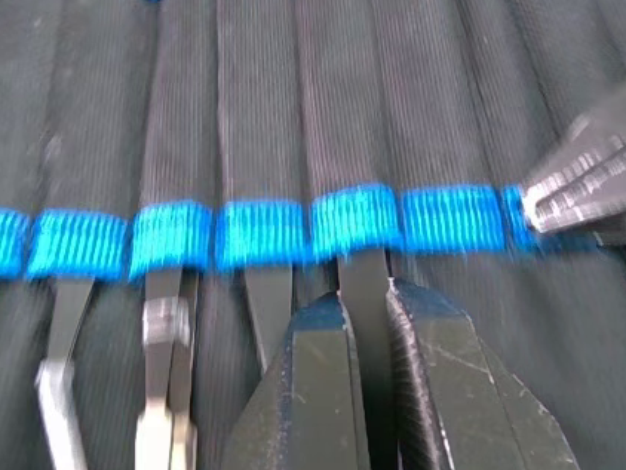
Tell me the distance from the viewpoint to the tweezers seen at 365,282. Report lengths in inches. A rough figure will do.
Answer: Measured from the camera, the tweezers seen at 365,282 is 4 in away.
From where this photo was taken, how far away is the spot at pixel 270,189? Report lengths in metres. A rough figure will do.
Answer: Relative to the camera, the spot at pixel 270,189 sits at a depth of 0.11 m.
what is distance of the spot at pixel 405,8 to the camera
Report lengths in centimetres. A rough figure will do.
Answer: The estimated depth of the spot at pixel 405,8 from the camera is 14 cm.
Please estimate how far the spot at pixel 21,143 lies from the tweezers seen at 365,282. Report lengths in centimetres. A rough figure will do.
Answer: A string stretched from the spot at pixel 21,143 to the tweezers seen at 365,282 would measure 8 cm.
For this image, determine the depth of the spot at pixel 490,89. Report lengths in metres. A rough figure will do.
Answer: The spot at pixel 490,89 appears at a camera distance of 0.13 m.
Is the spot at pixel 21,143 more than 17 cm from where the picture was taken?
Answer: Nope
